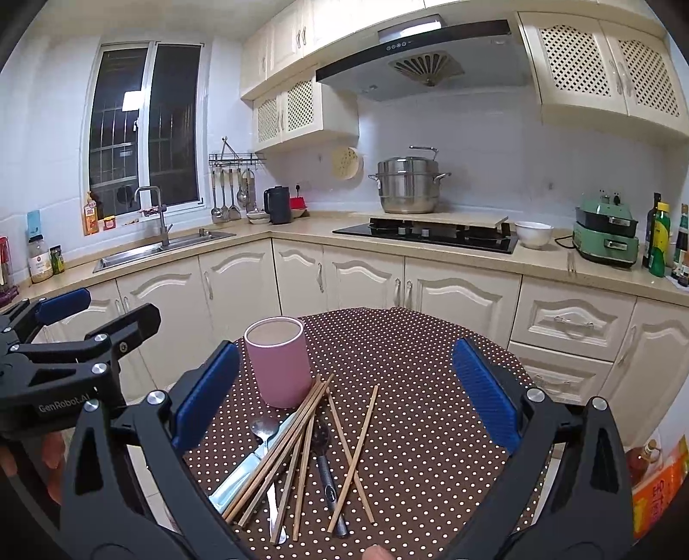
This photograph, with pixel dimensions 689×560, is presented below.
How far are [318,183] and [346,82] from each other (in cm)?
86.7

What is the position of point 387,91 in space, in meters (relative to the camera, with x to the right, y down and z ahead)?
(0.228, -0.961, 1.227)

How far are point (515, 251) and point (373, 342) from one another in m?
0.594

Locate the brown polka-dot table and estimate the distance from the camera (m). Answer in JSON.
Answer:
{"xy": [422, 431], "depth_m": 0.273}

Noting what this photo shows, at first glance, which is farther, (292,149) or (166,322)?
(292,149)

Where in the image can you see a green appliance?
(607, 237)

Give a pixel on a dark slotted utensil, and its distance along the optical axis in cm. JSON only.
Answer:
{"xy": [325, 465], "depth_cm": 23.0}

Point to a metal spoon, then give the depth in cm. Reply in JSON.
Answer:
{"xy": [264, 429], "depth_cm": 27.3}

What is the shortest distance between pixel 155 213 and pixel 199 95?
3.076 ft

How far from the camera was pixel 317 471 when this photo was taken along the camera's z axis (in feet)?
0.740

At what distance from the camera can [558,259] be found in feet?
2.081

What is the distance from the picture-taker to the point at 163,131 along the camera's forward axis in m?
1.312

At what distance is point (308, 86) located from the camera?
4.227 ft

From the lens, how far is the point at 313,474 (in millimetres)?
222

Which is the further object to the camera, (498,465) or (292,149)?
(292,149)

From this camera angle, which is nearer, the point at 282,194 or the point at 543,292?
the point at 543,292

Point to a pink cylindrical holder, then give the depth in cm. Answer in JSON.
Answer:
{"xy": [281, 361], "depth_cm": 30.7}

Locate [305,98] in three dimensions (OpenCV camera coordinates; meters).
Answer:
(-0.241, -0.990, 1.333)

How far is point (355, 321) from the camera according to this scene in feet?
1.872

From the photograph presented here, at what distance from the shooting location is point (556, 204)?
2.976 feet

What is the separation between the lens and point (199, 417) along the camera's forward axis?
7.1 centimetres

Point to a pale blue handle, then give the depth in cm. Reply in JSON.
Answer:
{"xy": [241, 474], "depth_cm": 20.4}

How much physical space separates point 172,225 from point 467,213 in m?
1.606
